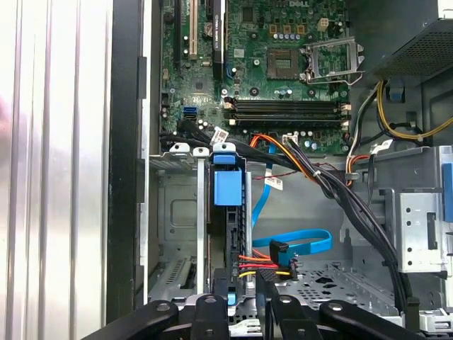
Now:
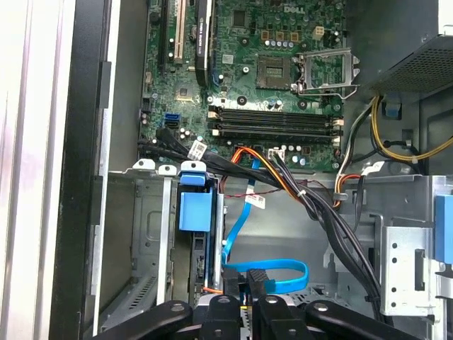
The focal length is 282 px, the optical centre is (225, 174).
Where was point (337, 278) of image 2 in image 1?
[351, 255]
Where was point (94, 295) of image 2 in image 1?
[143, 265]
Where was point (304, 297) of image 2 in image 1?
[321, 272]
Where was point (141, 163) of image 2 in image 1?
[176, 147]
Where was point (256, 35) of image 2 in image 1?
[264, 29]
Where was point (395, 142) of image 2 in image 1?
[400, 123]
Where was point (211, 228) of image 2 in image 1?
[242, 202]
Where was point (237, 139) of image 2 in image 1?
[251, 128]
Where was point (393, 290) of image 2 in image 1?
[409, 250]
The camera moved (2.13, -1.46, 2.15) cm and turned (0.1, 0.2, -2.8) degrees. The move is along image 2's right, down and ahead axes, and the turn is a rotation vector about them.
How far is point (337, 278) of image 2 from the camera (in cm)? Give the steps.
Match in image 1: (351, 255)
Lens distortion: small
Without the rotation = (351, 255) rotated by (-0.1, -0.2, 2.8) degrees = (346, 261)
Disparity in y = 261 - 278 = -17 px
Pixels from centre = 261 - 174 = 87 px
Depth = (focal length * move down - pixels from centre * move ahead) / disparity = (282 * (-1.46) - 87 * 2.15) / (-17) = (-411.72 - 187.05) / (-17) = -598.77 / (-17) = 35.2 cm
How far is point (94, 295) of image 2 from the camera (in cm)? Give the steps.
Match in image 1: (143, 265)
Lens distortion: small
Without the rotation = (143, 265) rotated by (-0.1, -0.2, 2.8) degrees = (138, 261)
Disparity in x = 138 - 94 = 44 px
Pixels from centre = 138 - 225 = -87 px
Depth = (focal length * move right - pixels from centre * move ahead) / disparity = (282 * 2.13 - (-87) * 2.15) / 44 = (600.66 - (-187.05)) / 44 = 787.71 / 44 = 17.9 cm
